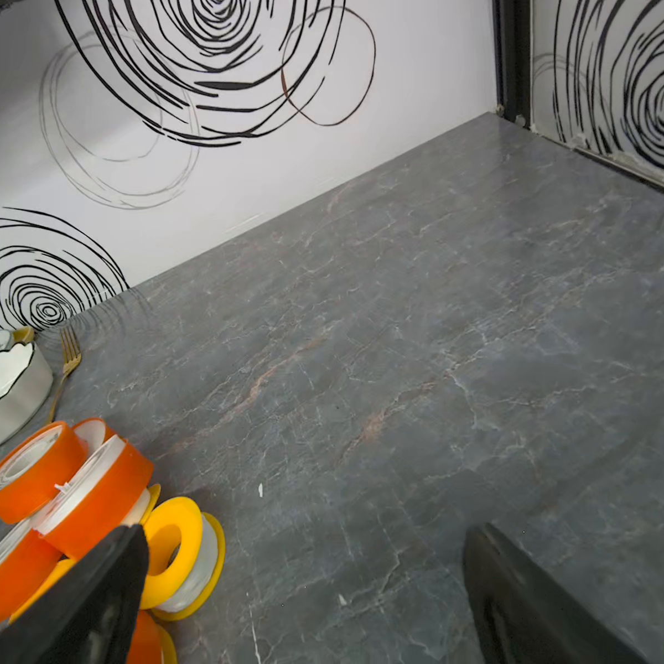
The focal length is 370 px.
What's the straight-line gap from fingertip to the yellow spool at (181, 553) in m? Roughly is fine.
Distance is 0.15 m.
